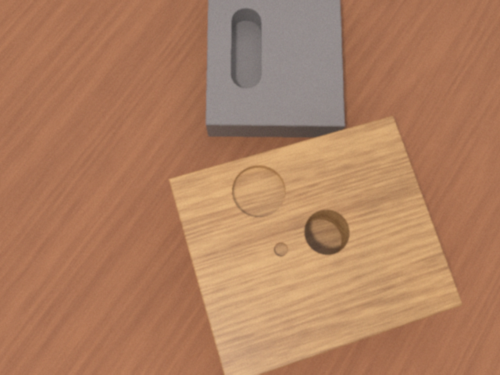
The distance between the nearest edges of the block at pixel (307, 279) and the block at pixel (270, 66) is 0.9 centimeters.
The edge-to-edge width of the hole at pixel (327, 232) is 2.5 centimeters.
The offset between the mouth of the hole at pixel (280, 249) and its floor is 0.4 centimeters.
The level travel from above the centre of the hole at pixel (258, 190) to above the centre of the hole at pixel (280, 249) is 3.4 centimeters.
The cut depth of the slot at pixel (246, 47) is 1.6 centimeters.
